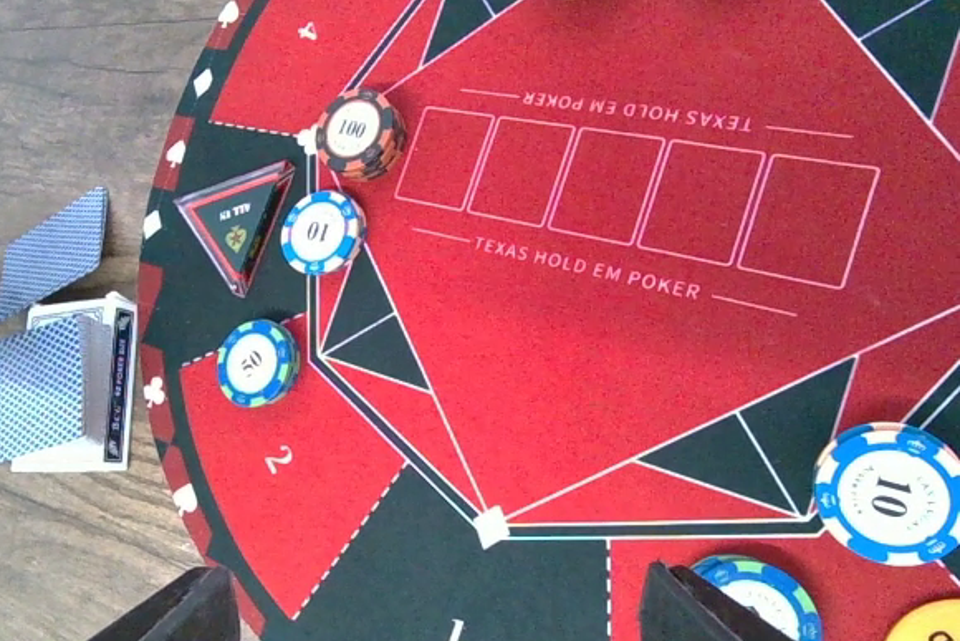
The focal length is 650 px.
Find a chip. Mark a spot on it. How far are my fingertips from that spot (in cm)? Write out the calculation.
Where the fingertips would meet: pixel (437, 604), depth ≈ 9.5 cm
Chip: pixel (888, 477), depth ≈ 19.3 cm
Forward = object depth - fingertip depth = 19.3 - 9.5 = 9.8 cm
Right of the fingertips ≈ 13.8 cm
Down from the fingertips ≈ -0.2 cm
Total distance = √(forward² + right² + down²) = √(9.8² + 13.8² + (-0.2)²) = 16.9 cm
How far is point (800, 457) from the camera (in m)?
0.220
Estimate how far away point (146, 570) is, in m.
0.320
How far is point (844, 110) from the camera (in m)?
0.233
